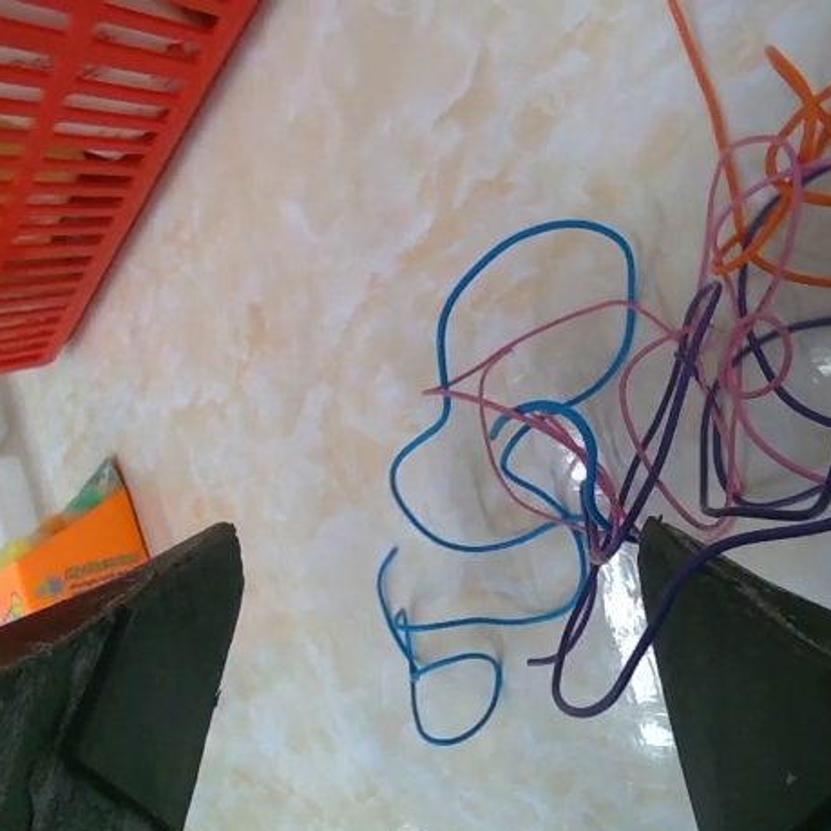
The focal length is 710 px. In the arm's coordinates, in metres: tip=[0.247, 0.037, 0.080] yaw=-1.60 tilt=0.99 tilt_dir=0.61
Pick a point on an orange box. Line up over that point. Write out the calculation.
Orange box: pixel (95, 547)
Where the gripper would land: (613, 486)
Error right in the image ≈ -0.300 m
Error up in the image ≈ -0.074 m
Image right, in the arm's axes = (cos(yaw), sin(yaw)) = (cos(-1.60), sin(-1.60)) = (-0.029, -1.000)
Image up, in the arm's axes = (-sin(yaw), cos(yaw)) = (1.000, -0.029)
Move = error right · image right + error up · image up = -0.300 · (-0.029, -1.000) + (-0.074) · (1.000, -0.029) = (-0.065, 0.302) m
Goal = tip + move = (0.247, 0.037) + (-0.065, 0.302) = (0.182, 0.339) m
Length of the move = √((-0.065)² + 0.302²) = 0.309 m
Already lined up (within 0.02 m)? 0.309 ≥ 0.02, so no
